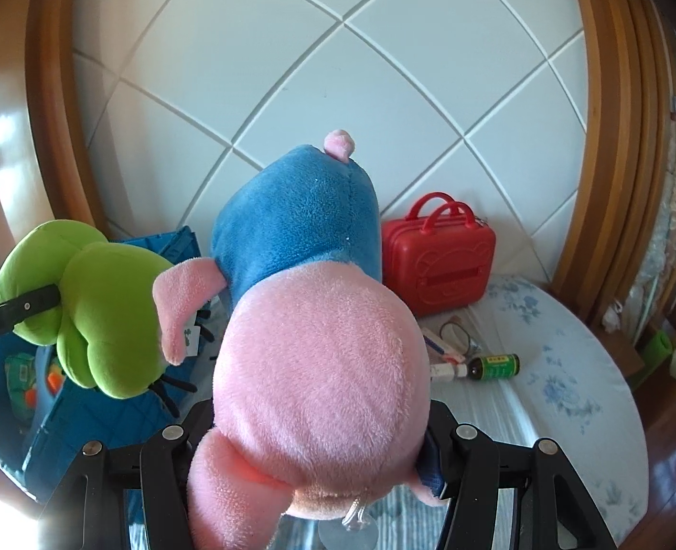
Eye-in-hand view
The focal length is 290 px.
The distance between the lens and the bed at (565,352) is 59.2cm.
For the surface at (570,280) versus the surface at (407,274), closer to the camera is the surface at (407,274).
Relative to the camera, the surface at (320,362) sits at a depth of 7.5cm.
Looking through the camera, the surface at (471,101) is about 60.1cm away.
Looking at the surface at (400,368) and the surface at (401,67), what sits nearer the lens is the surface at (400,368).
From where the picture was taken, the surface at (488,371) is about 53.7cm away.
